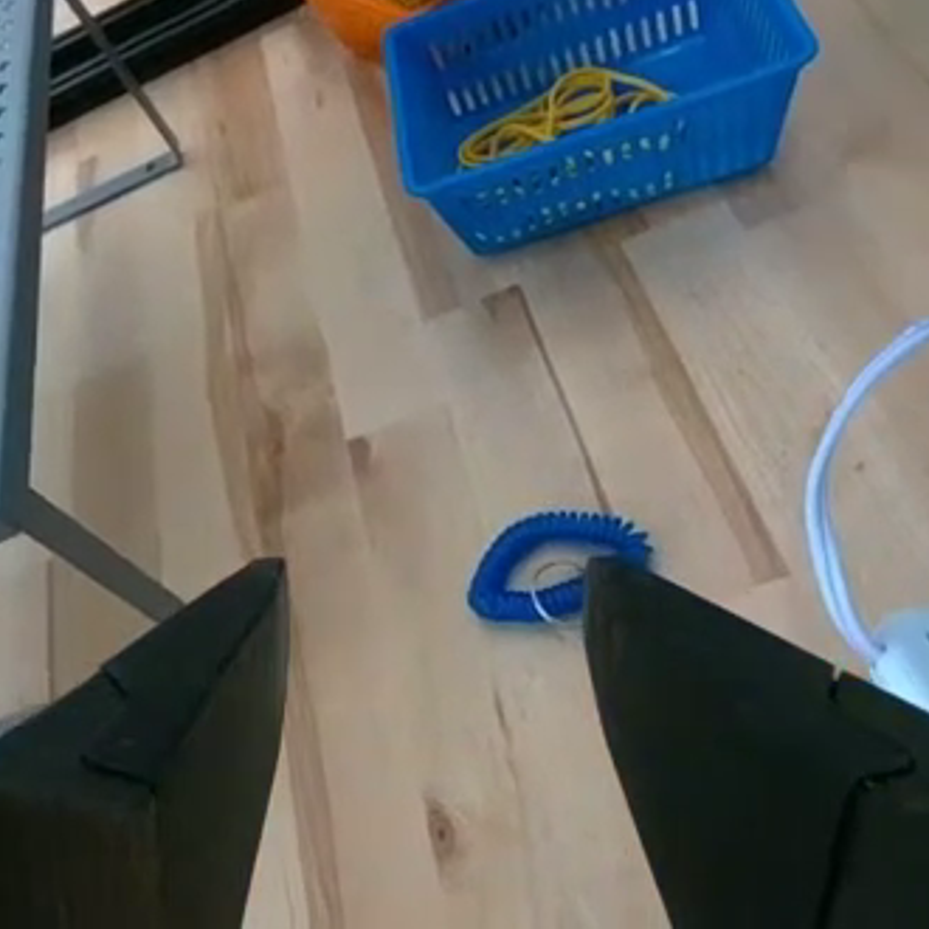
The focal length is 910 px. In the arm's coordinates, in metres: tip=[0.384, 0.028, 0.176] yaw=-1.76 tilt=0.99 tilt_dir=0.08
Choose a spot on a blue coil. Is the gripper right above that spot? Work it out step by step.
Blue coil: at (606, 533)
Going straight down, the gripper lands at: (655, 846)
Error right in the picture ≈ 0.002 m
Error up in the picture ≈ 0.095 m
Picture right, in the arm's axes = (cos(yaw), sin(yaw)) = (cos(-1.76), sin(-1.76)) = (-0.188, -0.982)
Picture up, in the arm's axes = (-sin(yaw), cos(yaw)) = (0.982, -0.188)
Move = error right · picture right + error up · picture up = 0.002 · (-0.188, -0.982) + 0.095 · (0.982, -0.188) = (0.093, -0.020) m
Goal = tip + move = (0.384, 0.028) + (0.093, -0.020) = (0.477, 0.008) m
Distance to move = √(0.093² + (-0.020)²) = 0.095 m
Lined up (within 0.02 m)? 0.095 ≥ 0.02, so no
